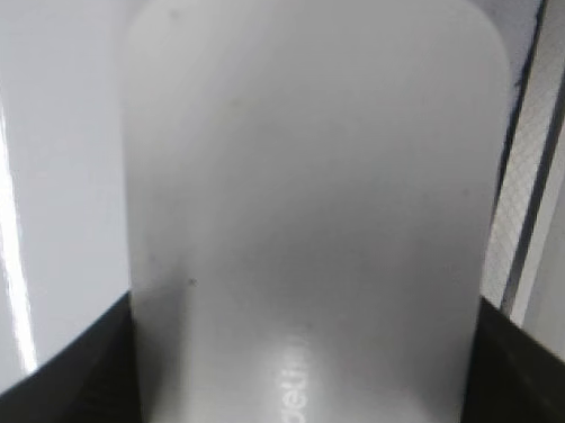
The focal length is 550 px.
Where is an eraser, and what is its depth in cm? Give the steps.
Pixel: (310, 224)
Edge pixels: (128, 235), (486, 235)
Span in the image = 486 - 128 = 358 px
Actual span ≈ 6.0 cm
Distance = focal length × actual span / span in the image = 550 × 6.0 / 358 = 9.2 cm
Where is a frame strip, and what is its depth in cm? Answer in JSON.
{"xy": [553, 178], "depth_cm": 16.6}
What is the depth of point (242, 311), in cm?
9.5
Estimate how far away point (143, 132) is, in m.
0.089
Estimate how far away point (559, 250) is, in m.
0.187
